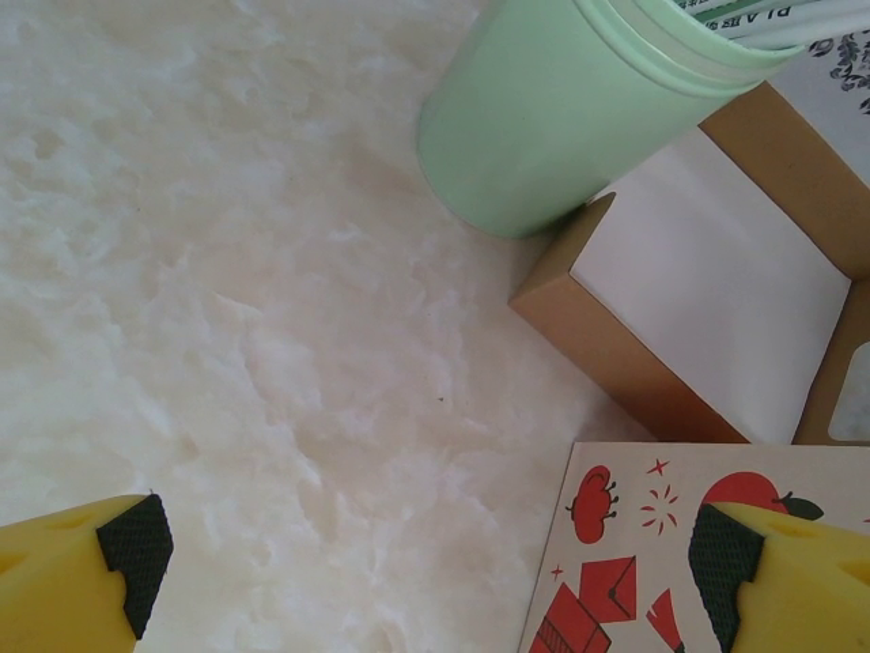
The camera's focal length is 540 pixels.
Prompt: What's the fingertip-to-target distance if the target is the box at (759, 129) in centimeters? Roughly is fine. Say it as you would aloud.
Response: thirty-seven centimetres

